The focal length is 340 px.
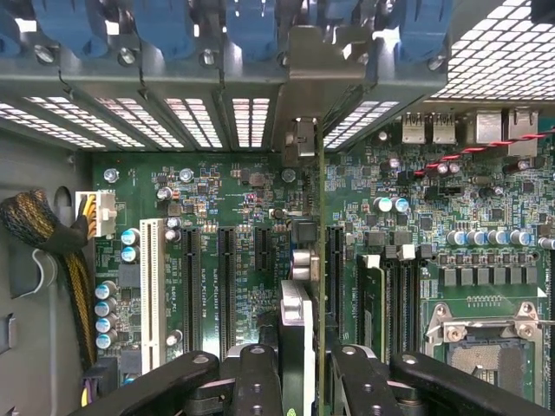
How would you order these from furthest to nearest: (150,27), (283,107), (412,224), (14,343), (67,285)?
(412,224), (67,285), (14,343), (283,107), (150,27)

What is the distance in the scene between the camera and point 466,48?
0.115 meters

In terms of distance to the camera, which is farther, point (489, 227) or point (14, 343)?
point (489, 227)

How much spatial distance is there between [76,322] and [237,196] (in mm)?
111

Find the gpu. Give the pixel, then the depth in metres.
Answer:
(297, 321), 0.123 metres

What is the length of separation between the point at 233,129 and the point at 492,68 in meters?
0.104

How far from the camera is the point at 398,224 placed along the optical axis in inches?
7.99

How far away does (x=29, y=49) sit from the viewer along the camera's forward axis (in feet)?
0.275

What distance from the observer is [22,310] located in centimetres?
14.3

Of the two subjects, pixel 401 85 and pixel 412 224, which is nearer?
pixel 401 85

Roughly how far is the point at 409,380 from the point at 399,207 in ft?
0.383

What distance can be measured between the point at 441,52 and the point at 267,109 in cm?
5.4

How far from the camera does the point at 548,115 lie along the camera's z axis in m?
0.188

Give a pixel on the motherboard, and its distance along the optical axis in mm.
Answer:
(218, 209), 196 mm

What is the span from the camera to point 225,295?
0.196m

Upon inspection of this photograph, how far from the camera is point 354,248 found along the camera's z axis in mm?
201

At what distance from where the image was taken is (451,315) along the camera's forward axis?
206 millimetres

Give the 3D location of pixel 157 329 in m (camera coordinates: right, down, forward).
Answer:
(-0.064, 0.063, 0.183)

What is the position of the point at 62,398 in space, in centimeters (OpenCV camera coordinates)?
(-10.8, 9.4, 17.1)
